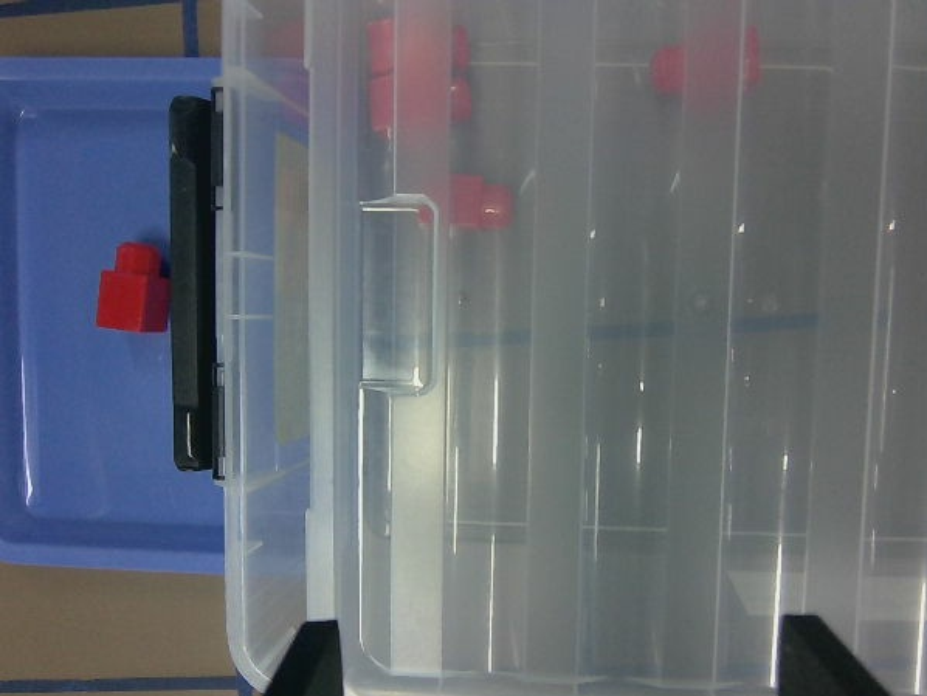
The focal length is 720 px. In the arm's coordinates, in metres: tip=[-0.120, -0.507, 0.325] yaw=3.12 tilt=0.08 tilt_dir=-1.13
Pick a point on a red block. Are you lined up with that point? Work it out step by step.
Red block: pixel (132, 303)
Spot straight below the gripper: (540, 441)
Offset right in the picture ≈ -0.253 m
Offset up in the picture ≈ 0.095 m
Picture right, in the arm's axes = (cos(yaw), sin(yaw)) = (cos(3.12), sin(3.12)) = (-1.000, 0.022)
Picture up, in the arm's axes = (-sin(yaw), cos(yaw)) = (-0.022, -1.000)
Move = offset right * picture right + offset up * picture up = -0.253 * (-1.000, 0.022) + 0.095 * (-0.022, -1.000) = (0.251, -0.101) m
New position = tip + move = (-0.120, -0.507) + (0.251, -0.101) = (0.131, -0.608) m
Distance to move = sqrt(0.251^2 + (-0.101)^2) = 0.271 m
Lined up (within 0.02 m)? 0.271 >= 0.02, so no
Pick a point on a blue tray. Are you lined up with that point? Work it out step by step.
Blue tray: pixel (95, 496)
Spot straight below the gripper: (540, 441)
Offset right in the picture ≈ -0.305 m
Offset up in the picture ≈ -0.035 m
Picture right, in the arm's axes = (cos(yaw), sin(yaw)) = (cos(3.12), sin(3.12)) = (-1.000, 0.022)
Picture up, in the arm's axes = (-sin(yaw), cos(yaw)) = (-0.022, -1.000)
Move = offset right * picture right + offset up * picture up = -0.305 * (-1.000, 0.022) + (-0.035) * (-0.022, -1.000) = (0.306, 0.028) m
New position = tip + move = (-0.120, -0.507) + (0.306, 0.028) = (0.186, -0.479) m
Distance to move = sqrt(0.306^2 + 0.028^2) = 0.307 m
Lined up (within 0.02 m)? 0.307 >= 0.02, so no
